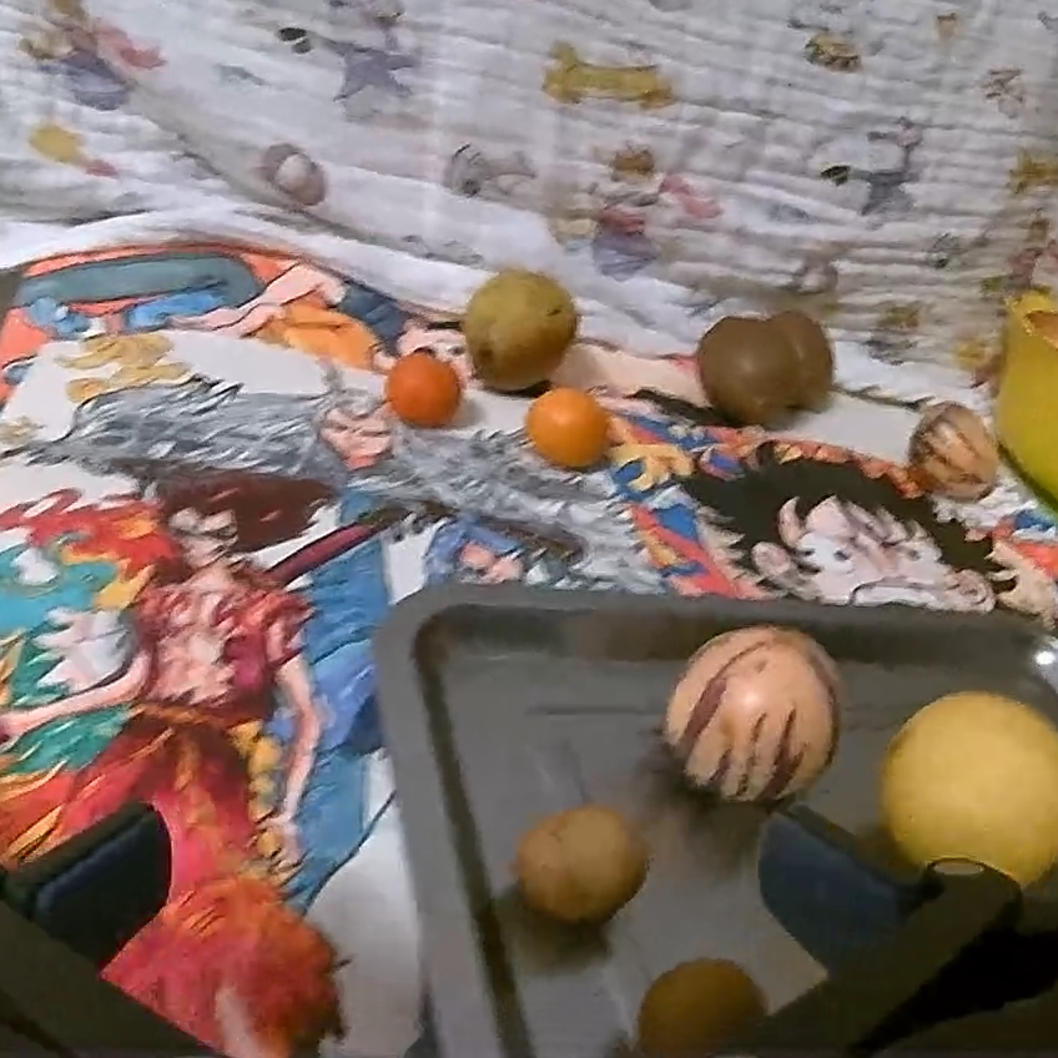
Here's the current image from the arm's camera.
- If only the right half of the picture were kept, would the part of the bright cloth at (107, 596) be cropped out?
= yes
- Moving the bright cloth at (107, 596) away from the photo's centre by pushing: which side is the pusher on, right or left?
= right
